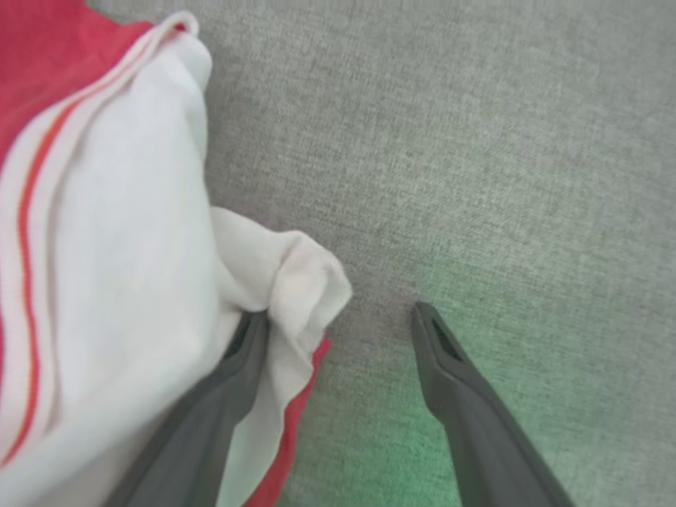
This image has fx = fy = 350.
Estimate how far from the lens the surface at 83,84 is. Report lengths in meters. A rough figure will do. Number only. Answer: 0.10
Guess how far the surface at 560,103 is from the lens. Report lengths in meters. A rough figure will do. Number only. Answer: 0.10
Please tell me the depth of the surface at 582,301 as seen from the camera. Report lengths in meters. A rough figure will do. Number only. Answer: 0.10
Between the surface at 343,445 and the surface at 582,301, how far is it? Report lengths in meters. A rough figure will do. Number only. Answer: 0.08
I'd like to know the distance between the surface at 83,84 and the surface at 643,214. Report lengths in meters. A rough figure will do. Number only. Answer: 0.16
